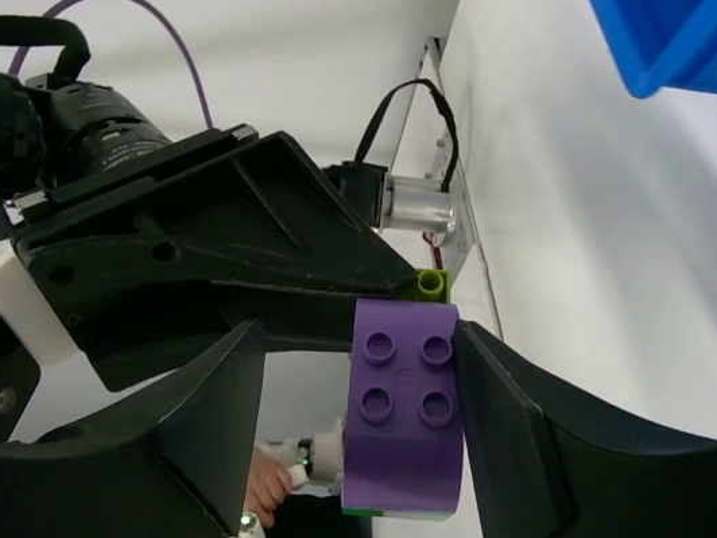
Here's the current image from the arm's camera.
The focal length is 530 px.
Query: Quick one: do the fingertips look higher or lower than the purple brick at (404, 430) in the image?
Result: The fingertips are higher in the image.
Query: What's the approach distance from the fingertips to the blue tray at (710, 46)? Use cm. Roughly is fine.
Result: Looks like 9 centimeters.
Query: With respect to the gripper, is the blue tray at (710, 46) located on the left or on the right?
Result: Hmm, right.
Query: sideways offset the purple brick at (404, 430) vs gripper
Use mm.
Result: For the purple brick at (404, 430): 12 millimeters to the right.
